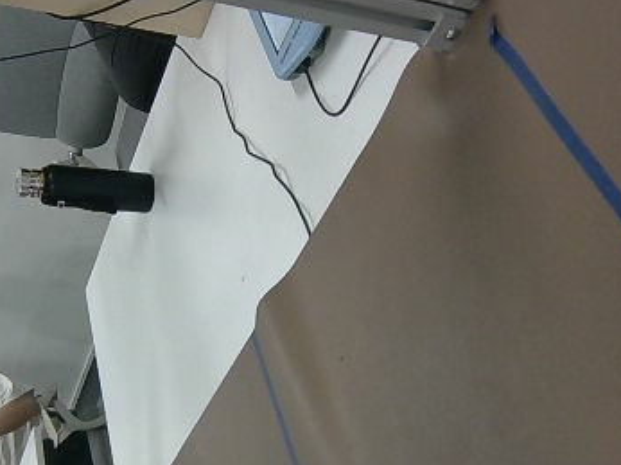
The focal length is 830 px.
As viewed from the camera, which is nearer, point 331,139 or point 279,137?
point 331,139

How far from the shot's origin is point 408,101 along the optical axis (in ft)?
2.040

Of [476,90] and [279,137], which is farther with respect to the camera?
[279,137]

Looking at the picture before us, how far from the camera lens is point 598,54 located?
475 mm

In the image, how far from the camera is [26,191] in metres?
1.332

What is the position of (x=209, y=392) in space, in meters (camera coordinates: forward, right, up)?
(1.166, -0.144, -0.227)

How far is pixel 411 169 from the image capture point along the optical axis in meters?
0.616

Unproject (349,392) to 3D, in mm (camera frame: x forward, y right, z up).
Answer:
(668, 31, -128)

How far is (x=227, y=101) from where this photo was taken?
1.170 metres

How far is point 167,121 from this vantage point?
1378 millimetres

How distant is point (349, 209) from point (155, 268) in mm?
764

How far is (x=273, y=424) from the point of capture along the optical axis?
2.545ft

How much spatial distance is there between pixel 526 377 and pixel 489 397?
35mm

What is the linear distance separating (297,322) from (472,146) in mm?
260

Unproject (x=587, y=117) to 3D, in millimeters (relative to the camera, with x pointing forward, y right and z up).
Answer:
(478, 154, 64)

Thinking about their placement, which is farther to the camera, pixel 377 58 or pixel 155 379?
pixel 155 379

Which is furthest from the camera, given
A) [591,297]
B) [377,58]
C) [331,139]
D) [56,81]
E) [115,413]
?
[56,81]

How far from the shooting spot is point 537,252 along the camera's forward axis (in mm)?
505

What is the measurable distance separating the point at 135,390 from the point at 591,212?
3.639 feet

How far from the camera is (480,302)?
0.545 m

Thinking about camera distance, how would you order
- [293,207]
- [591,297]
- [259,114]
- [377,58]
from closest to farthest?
[591,297], [377,58], [293,207], [259,114]

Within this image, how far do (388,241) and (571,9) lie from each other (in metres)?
0.215

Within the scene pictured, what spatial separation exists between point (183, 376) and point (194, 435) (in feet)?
1.038
